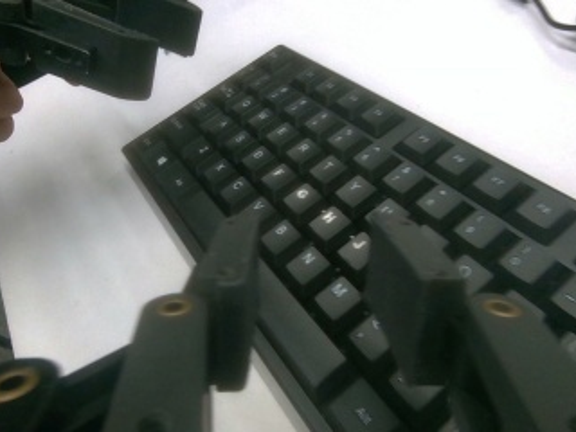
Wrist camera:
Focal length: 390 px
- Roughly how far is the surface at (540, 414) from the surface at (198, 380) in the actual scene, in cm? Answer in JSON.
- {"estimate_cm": 4.3}
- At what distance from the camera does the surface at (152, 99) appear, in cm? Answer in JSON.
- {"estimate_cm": 29.1}
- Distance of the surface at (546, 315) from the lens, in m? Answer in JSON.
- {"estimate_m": 0.126}
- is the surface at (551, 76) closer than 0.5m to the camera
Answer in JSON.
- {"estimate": true}
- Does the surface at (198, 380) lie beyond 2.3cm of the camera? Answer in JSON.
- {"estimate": true}
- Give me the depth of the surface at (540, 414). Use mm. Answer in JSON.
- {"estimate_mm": 47}
